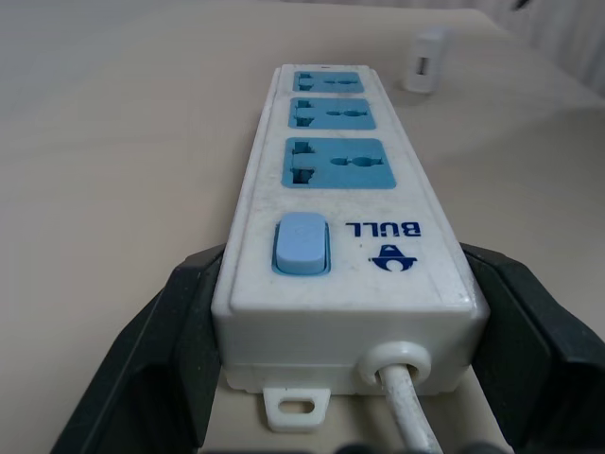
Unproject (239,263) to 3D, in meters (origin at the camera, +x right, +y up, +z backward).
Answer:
(-0.014, -0.008, -0.081)

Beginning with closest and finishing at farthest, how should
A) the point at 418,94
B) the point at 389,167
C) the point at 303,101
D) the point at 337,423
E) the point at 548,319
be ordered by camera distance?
1. the point at 548,319
2. the point at 337,423
3. the point at 389,167
4. the point at 303,101
5. the point at 418,94

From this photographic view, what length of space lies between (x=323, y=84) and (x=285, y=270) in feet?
0.410

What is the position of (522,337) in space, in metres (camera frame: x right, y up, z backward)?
(0.039, -0.019, -0.065)

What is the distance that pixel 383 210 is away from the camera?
0.316ft

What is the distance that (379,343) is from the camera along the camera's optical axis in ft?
0.257

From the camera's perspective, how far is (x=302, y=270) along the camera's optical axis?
0.258 ft

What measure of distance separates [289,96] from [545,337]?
13.7 cm

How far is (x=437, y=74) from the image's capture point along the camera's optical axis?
0.816ft

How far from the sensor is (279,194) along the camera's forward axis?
4.01 inches

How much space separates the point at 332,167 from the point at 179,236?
0.061m

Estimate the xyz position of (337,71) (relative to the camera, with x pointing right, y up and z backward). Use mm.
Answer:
(18, 83, -195)

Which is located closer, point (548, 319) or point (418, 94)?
point (548, 319)

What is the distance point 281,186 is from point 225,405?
5.8cm

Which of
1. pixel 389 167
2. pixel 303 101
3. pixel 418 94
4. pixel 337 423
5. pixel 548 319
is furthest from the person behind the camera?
pixel 418 94

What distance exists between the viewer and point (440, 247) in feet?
0.279

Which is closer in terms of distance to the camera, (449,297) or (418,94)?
(449,297)

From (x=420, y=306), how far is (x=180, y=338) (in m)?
0.045

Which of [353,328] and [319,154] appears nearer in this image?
[353,328]

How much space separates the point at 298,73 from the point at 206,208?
92 mm

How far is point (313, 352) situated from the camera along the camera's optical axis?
0.264 feet

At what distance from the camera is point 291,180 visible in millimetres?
108

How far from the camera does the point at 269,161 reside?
0.386 feet
